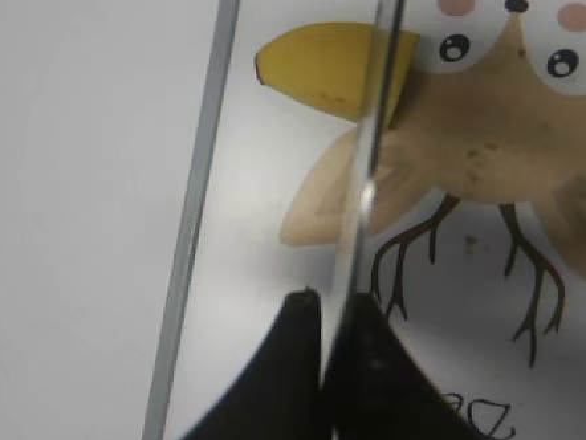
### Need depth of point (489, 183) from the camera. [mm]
236

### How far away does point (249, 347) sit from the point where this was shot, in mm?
252

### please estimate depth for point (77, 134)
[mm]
260

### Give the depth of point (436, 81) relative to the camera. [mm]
237

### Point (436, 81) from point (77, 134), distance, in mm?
141

